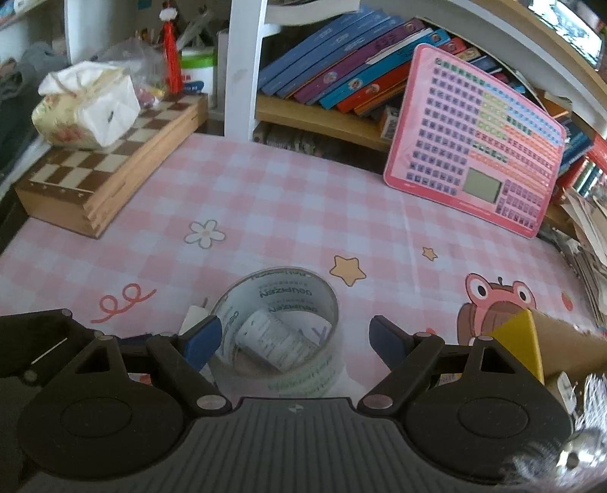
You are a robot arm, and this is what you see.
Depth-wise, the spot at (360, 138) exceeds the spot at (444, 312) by 13.1 cm.
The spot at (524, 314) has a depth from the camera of 11.6 cm.
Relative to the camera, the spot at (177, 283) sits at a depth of 22.9 cm.
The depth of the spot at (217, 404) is 5.5 cm.
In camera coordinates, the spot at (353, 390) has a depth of 17.2 cm.
